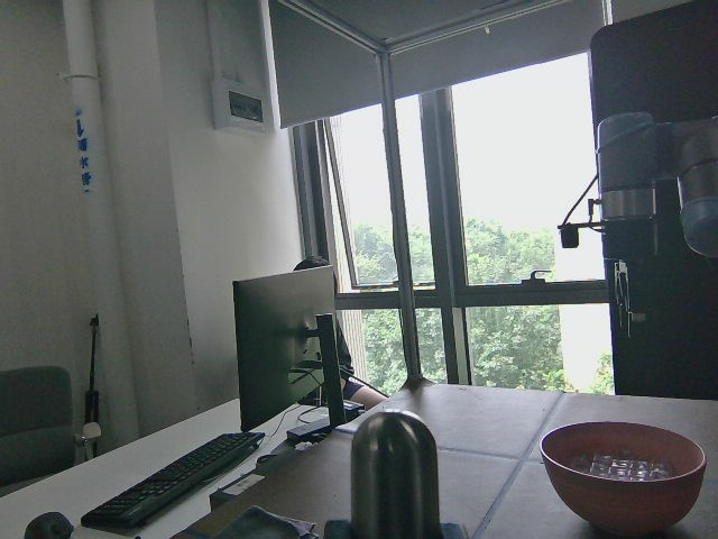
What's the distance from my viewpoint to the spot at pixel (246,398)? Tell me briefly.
Roughly 110 centimetres.
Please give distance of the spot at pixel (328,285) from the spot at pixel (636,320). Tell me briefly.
Around 89 centimetres.
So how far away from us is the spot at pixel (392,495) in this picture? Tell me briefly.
Around 14 centimetres.
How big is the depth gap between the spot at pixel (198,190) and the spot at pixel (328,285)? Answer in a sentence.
I'd say 103 centimetres.
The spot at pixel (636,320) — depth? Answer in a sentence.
Its depth is about 77 centimetres.
